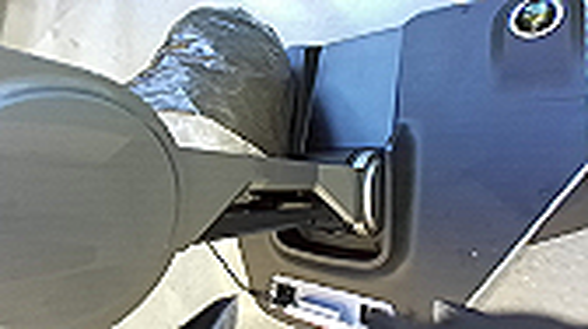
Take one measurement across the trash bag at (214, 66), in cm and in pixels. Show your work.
Physical size ~ 18.7 cm
Opposite edges: (162, 47), (287, 94)
Size in pixels = sqrt((287 - 162)**2 + (94 - 47)**2) = 134 px
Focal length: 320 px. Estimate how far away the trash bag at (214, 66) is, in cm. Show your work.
Depth = focal length * physical size / size in pixels = 320 * 18.7 / 134 = 44.7 cm
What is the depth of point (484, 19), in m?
0.433
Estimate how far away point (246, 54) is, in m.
0.455
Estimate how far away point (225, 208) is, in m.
0.238
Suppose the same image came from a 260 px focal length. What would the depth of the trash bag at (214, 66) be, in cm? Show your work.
Depth = focal length * physical size / size in pixels = 260 * 18.7 / 134 = 36.3 cm
